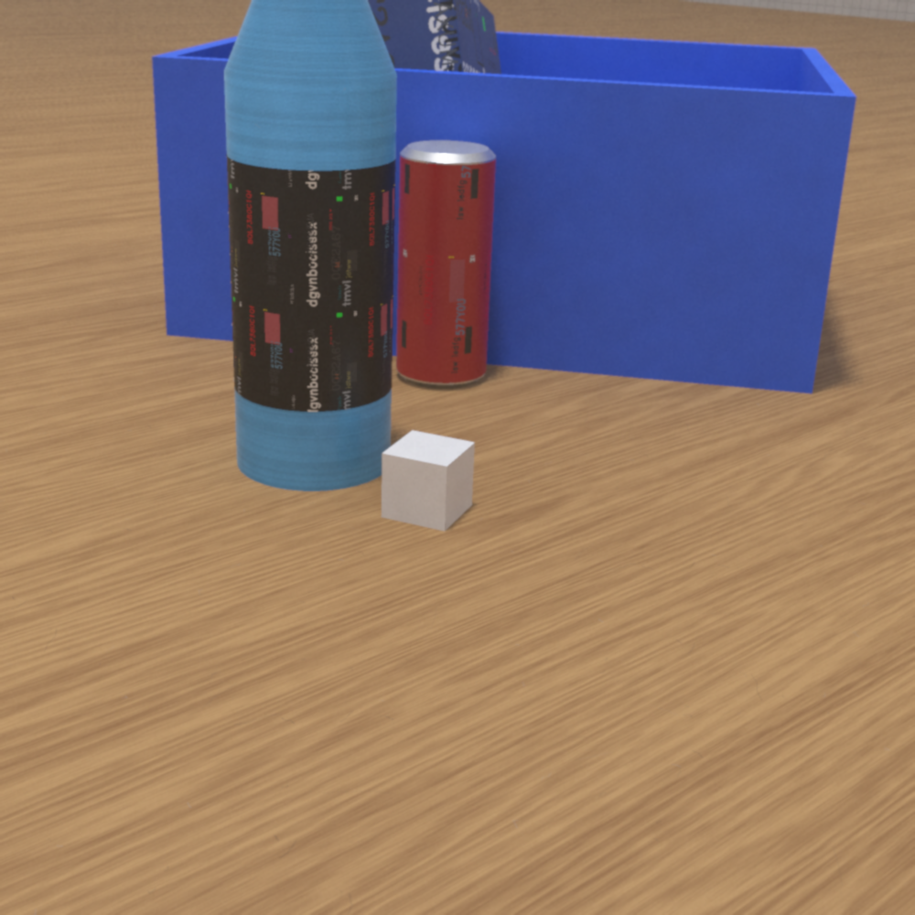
* **closest between the can located at (444, 262) and the block located at (427, 479):** The block
* **3D distance between the block located at (427, 479) and the can located at (444, 262):** 187 mm
* **the point at (629, 261) behind the point at (427, 440) (depth):** 163 mm
